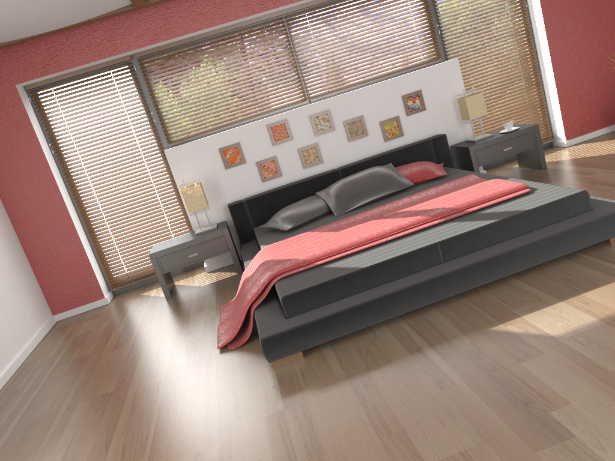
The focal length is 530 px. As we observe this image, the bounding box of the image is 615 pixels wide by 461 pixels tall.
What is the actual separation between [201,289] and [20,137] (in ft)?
6.85

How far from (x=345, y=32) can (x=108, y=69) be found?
225cm

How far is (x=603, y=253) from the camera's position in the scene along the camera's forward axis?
2.89 m

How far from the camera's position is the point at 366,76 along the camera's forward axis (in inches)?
207

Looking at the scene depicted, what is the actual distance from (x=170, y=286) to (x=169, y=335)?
1.10 m

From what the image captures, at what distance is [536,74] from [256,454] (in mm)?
4967

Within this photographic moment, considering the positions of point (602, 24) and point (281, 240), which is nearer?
point (281, 240)

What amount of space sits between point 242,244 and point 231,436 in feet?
8.94

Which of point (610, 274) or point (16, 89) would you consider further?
point (16, 89)

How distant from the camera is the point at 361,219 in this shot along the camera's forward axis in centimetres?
380

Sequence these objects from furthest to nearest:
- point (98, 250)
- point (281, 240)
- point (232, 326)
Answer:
point (98, 250)
point (281, 240)
point (232, 326)

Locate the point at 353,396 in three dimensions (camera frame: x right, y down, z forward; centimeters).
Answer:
(20, 72, 229)

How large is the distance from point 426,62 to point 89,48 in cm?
318

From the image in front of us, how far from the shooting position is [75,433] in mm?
2741

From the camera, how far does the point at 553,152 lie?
18.1ft

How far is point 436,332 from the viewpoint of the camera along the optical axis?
8.56 feet

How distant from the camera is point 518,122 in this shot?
221 inches

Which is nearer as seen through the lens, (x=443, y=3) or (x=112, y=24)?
(x=112, y=24)

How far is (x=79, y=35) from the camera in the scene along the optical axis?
15.1ft

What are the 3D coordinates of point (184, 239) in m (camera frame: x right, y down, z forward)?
(-1.08, 0.08, 4.69)

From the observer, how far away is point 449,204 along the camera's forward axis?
11.1 feet

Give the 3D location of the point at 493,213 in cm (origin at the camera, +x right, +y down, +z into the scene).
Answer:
(109, -10, 312)

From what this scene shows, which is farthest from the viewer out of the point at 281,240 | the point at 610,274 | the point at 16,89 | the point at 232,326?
the point at 16,89
